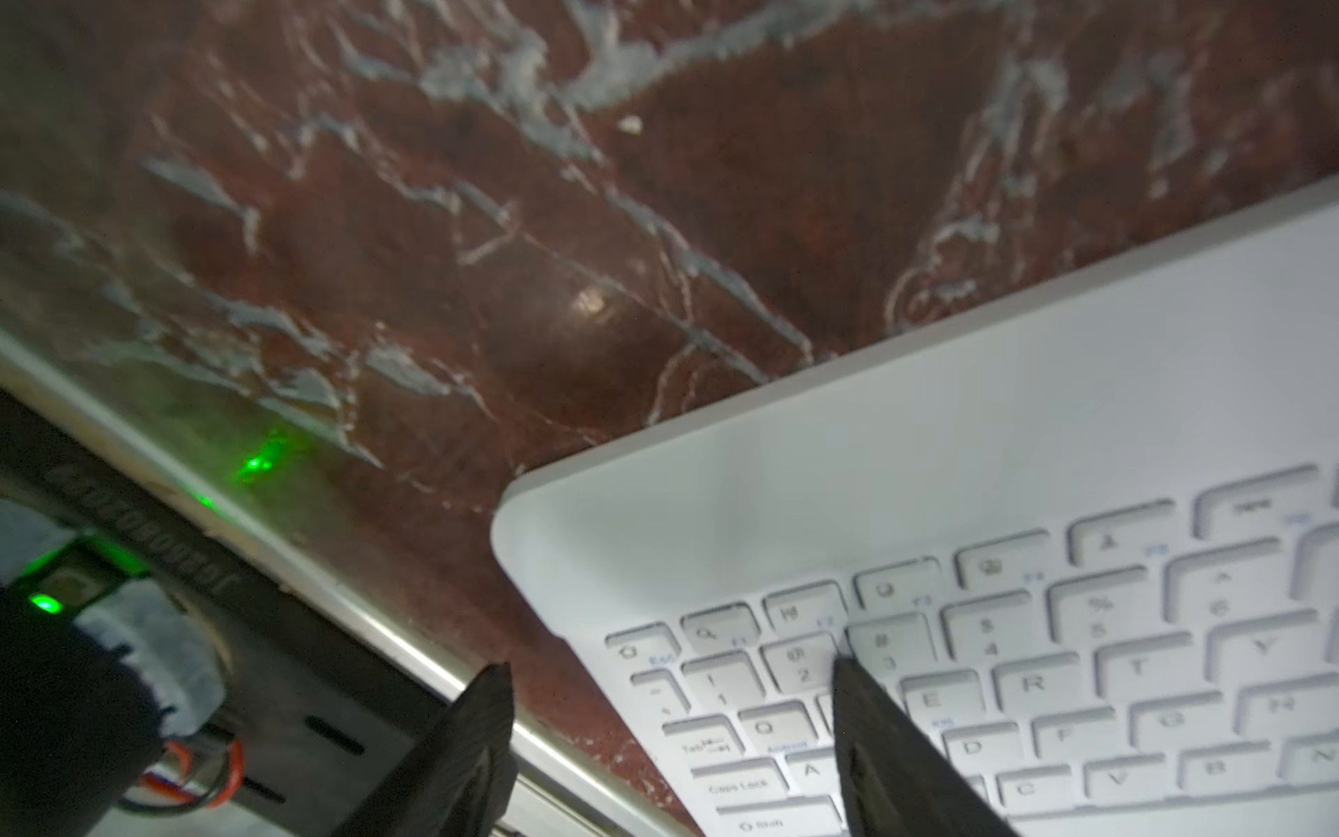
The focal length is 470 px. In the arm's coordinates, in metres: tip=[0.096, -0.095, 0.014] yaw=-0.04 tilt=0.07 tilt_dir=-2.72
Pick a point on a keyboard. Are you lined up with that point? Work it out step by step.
Keyboard: pixel (1025, 510)
Where the gripper would land: (668, 673)
Gap right in the picture ~ 0.054 m
Gap up in the picture ~ 0.043 m
Picture right, in the arm's axes = (cos(yaw), sin(yaw)) = (cos(-0.04), sin(-0.04)) = (0.999, -0.040)
Picture up, in the arm's axes = (-sin(yaw), cos(yaw)) = (0.040, 0.999)
Move = gap right * picture right + gap up * picture up = 0.054 * (0.999, -0.040) + 0.043 * (0.040, 0.999) = (0.056, 0.041) m
Target = tip + move = (0.096, -0.095) + (0.056, 0.041) = (0.152, -0.054) m
Distance to move = sqrt(0.056**2 + 0.041**2) = 0.069 m
Lined up (within 0.02 m)? 0.069 >= 0.02, so no
